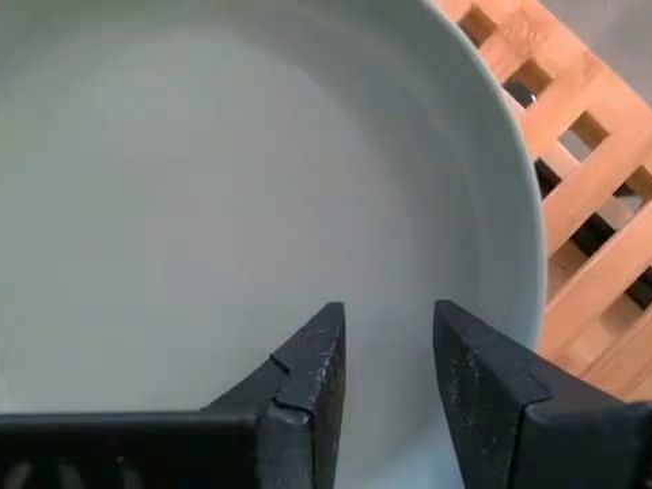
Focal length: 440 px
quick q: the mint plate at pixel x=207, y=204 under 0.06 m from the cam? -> no
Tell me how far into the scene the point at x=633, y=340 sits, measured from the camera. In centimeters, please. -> about 14.8 cm
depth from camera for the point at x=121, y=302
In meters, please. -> about 0.153 m
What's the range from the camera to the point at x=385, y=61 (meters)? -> about 0.138 m
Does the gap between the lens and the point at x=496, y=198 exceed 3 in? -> yes
